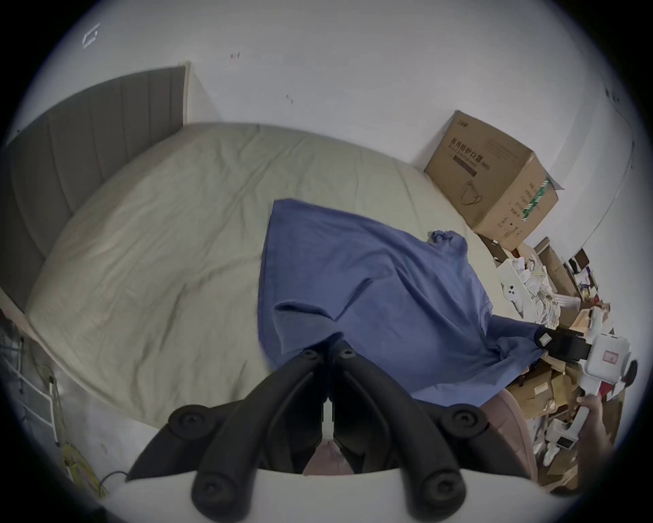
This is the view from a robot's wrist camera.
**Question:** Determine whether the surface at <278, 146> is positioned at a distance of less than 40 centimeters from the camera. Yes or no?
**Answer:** No.

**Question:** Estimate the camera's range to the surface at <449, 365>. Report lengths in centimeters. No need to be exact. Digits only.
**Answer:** 27

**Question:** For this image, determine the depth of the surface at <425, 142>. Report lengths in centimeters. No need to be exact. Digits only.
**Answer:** 96

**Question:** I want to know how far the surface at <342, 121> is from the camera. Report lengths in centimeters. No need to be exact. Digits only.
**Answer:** 87

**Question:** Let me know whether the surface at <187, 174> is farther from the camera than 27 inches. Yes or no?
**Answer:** No.

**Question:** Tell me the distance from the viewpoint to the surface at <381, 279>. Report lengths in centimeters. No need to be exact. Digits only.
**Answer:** 35

